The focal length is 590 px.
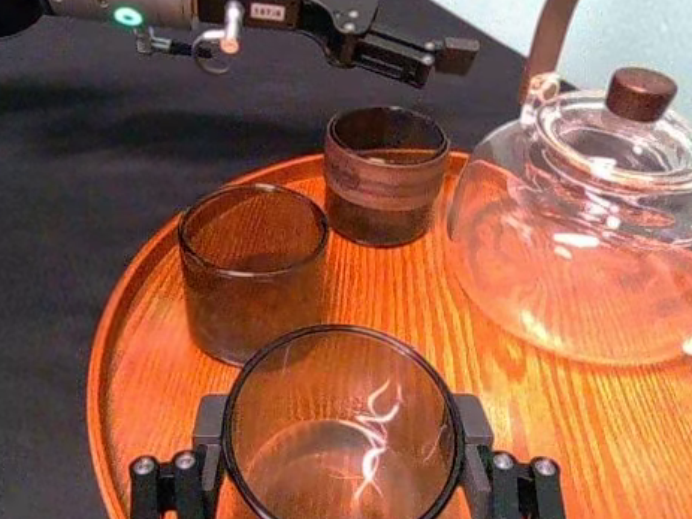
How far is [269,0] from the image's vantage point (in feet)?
1.012

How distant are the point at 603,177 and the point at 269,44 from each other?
0.441 meters

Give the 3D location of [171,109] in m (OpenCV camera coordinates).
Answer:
(-0.145, -0.124, 0.476)

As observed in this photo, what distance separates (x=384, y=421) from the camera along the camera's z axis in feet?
0.648

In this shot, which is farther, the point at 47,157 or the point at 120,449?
the point at 47,157

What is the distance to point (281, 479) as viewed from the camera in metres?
0.193

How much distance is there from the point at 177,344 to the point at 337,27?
7.05 inches

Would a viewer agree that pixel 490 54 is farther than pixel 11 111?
Yes

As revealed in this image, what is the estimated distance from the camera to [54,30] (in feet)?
1.967

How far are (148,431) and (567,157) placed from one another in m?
0.216

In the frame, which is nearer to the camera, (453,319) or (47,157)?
(453,319)

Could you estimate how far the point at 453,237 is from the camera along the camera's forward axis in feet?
1.030

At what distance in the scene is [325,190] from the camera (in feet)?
1.287

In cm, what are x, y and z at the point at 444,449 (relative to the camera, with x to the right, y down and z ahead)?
(2.8, 5.5, 17.4)

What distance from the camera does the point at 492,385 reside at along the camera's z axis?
0.910 ft

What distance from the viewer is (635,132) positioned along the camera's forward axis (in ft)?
0.885

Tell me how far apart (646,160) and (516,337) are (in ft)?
0.336
